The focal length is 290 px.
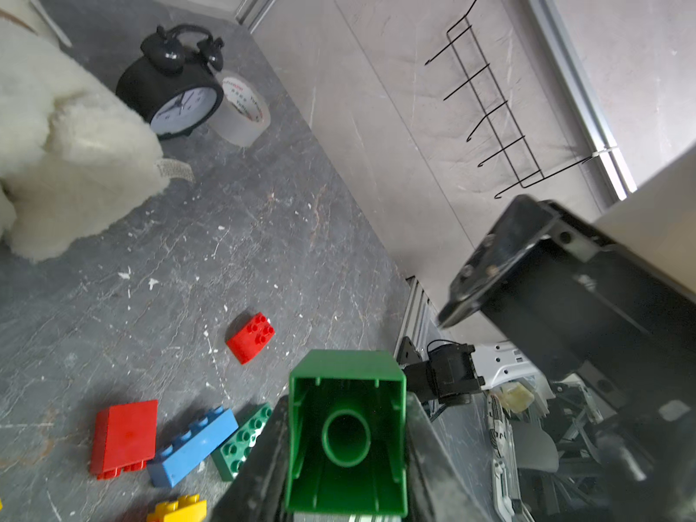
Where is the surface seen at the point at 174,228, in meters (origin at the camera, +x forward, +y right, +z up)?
(0.337, -0.202, 0.036)

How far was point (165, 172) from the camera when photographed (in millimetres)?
259

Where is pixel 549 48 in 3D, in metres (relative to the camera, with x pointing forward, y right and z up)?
(0.515, 0.364, 0.361)

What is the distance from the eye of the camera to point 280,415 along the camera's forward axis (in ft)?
0.275

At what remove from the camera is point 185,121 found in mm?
355

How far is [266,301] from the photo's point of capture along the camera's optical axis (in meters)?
0.401

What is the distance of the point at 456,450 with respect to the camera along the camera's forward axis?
615 mm

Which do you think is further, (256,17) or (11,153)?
(256,17)

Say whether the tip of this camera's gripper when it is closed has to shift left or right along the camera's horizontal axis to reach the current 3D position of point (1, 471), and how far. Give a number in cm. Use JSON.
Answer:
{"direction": "left", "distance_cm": 22.0}

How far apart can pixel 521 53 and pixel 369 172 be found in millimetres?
380

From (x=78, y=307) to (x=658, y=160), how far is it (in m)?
0.902

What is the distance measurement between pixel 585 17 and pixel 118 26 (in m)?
0.742

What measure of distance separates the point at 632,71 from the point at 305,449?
765mm

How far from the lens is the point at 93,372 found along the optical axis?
0.240 m

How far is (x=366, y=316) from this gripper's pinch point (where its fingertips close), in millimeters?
481

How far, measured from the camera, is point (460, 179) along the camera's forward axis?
0.690 meters

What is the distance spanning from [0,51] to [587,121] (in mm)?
771

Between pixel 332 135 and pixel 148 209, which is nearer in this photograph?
pixel 148 209

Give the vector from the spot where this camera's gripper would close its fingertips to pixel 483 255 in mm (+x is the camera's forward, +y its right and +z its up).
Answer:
(52, 69, 49)

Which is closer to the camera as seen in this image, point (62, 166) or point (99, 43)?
point (62, 166)

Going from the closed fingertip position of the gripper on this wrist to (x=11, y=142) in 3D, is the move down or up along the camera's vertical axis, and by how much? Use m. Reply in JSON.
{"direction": "up", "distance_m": 0.108}

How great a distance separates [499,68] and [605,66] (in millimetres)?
175

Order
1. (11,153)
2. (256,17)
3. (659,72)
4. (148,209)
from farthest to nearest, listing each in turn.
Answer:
(256,17) → (659,72) → (148,209) → (11,153)

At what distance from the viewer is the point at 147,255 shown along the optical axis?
0.303 metres

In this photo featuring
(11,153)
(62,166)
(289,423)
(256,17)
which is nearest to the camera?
(289,423)

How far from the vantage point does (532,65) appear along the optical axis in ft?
1.809

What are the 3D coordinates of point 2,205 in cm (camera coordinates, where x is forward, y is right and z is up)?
(19.4, -23.3, 3.5)
